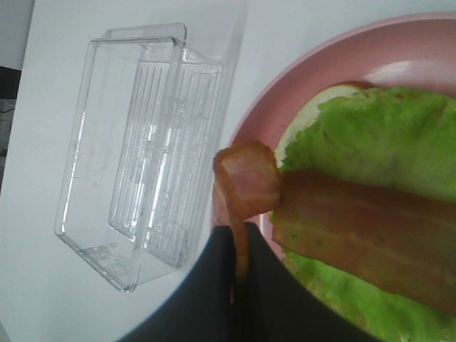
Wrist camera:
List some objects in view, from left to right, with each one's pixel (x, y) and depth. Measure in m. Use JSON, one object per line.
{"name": "clear plastic container", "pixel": [151, 109], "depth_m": 0.331}
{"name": "green lettuce leaf", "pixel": [398, 137], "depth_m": 0.160}
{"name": "pink plate", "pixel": [412, 50], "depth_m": 0.173}

